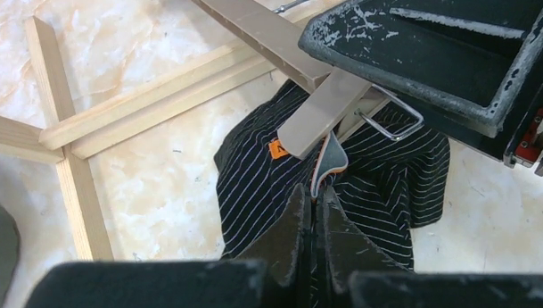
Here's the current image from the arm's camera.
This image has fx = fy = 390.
**what's the real distance the point at (429,63) to the underwear located at (386,178)
Reply in plain English.**
Best guess: 0.131 meters.

**Distance of the underwear located at (386,178) from the lens? Reply in plain English.**
It's roughly 0.235 meters from the lens.

**Find the depth of the point at (429,63). Reply in plain English.**
Maybe 0.114 meters.

**What's the z-distance of the point at (57,50) from the camera? Reply in plain English.**
Estimated at 0.381 meters.

**The point at (260,36) is how far from the camera? Reply in plain English.**
Close to 0.215 meters.

**Is the point at (479,22) further back in the scene than the point at (62,189)?**
no

**Depth comparison between the point at (123,219) and the point at (420,73): which is farther? Reply in plain English.**
The point at (123,219) is further away.

